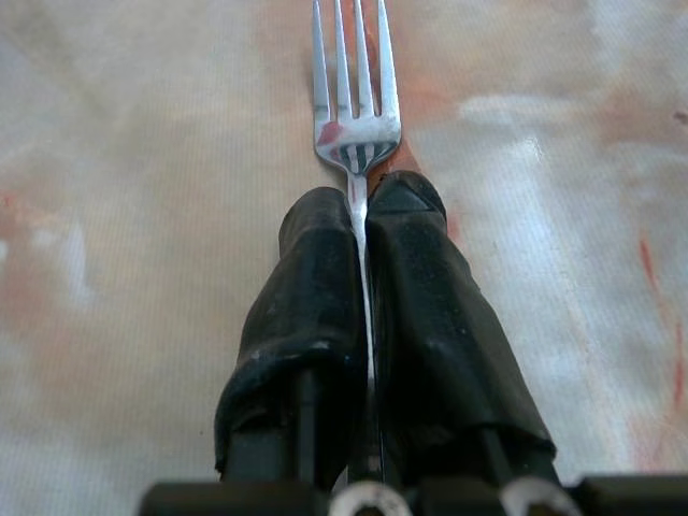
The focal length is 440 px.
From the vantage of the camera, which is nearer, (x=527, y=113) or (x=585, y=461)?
(x=585, y=461)

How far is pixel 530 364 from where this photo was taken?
0.084 meters

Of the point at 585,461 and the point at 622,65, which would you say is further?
the point at 622,65

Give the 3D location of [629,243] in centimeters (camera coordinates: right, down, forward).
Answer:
(6.2, -0.2, 9.4)

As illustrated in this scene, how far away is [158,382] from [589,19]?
15.1cm

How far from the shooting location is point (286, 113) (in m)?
0.120

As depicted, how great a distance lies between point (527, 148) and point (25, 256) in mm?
129

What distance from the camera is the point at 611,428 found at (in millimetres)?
78

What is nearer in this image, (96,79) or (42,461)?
(42,461)

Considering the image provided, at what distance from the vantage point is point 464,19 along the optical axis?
5.15 inches

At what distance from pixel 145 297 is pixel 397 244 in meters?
0.060

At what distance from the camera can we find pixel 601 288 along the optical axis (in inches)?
3.53

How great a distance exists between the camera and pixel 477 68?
0.397 ft

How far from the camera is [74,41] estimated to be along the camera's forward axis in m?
0.155

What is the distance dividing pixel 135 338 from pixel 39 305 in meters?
0.027

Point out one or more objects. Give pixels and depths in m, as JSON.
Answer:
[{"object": "silver fork", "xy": [359, 130], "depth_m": 0.119}]

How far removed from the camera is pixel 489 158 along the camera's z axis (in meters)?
0.107

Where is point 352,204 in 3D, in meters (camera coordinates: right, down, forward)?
(0.002, -0.012, 0.111)
